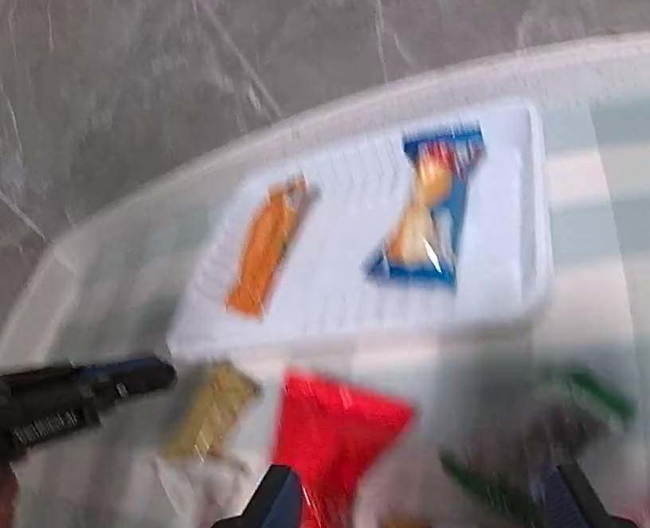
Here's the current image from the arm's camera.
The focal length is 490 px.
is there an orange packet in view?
yes, there is
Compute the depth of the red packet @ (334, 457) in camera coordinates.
Estimated at 0.211 metres.
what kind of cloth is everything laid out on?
it's all on a pale green and white checked tablecloth.
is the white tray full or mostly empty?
mostly empty
